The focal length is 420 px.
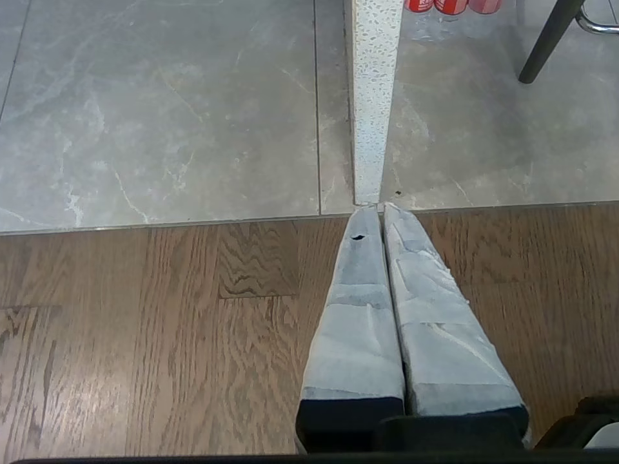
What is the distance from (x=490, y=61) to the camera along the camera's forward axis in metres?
0.797

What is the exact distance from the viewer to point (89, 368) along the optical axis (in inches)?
26.31

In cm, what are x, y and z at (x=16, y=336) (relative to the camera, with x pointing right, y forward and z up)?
(-46.3, 70.0, -16.7)

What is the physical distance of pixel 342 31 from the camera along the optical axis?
0.860 meters

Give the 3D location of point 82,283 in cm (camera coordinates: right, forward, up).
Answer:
(-37.0, 71.6, -8.5)

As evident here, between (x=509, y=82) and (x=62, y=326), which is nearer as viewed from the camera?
(x=62, y=326)

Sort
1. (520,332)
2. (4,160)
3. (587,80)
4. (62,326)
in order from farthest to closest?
(4,160) > (587,80) > (62,326) > (520,332)

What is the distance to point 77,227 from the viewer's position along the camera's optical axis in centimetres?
75.1

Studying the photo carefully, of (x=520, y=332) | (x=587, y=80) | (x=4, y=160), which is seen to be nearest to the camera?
(x=520, y=332)

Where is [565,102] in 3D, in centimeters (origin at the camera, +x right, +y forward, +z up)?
(47.8, 74.9, 24.1)

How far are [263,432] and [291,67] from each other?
652 mm

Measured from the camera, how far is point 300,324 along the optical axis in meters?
0.659

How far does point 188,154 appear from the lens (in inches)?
30.87

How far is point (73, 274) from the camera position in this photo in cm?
72.2

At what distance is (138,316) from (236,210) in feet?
0.759

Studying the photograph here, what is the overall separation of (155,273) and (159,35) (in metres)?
0.507

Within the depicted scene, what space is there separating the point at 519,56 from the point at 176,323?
0.797m

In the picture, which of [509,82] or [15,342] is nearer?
[15,342]

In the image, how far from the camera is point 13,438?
2.136ft

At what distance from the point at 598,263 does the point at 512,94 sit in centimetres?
34.5

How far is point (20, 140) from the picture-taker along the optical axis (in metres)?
0.826

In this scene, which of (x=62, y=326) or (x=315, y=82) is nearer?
(x=62, y=326)

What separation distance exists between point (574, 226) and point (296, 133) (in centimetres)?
51.0
